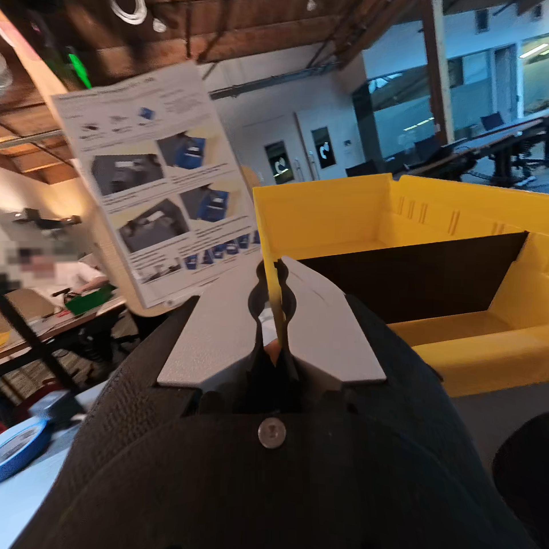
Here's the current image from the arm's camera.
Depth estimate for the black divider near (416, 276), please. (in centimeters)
That's 17.8 cm.

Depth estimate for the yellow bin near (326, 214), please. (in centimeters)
That's 35.0 cm.

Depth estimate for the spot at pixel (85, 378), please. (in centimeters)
That's 211.2 cm.

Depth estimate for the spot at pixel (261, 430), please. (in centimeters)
That's 5.0 cm.

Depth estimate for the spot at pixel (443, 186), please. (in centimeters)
That's 24.8 cm.

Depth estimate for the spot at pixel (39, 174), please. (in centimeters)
That's 485.8 cm.

